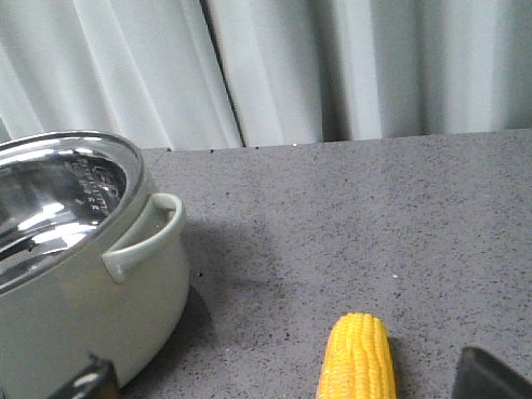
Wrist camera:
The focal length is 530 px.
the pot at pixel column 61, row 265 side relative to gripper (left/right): Left.
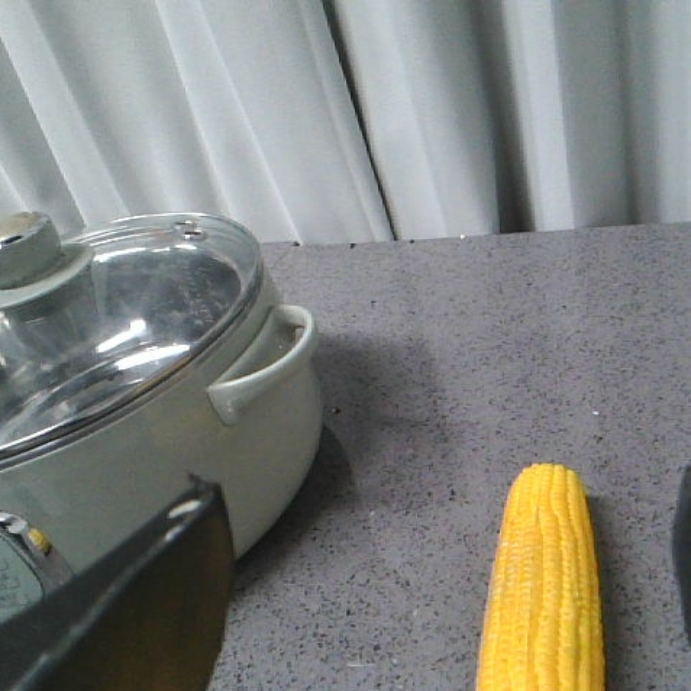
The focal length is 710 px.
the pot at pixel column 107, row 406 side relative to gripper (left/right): Left.
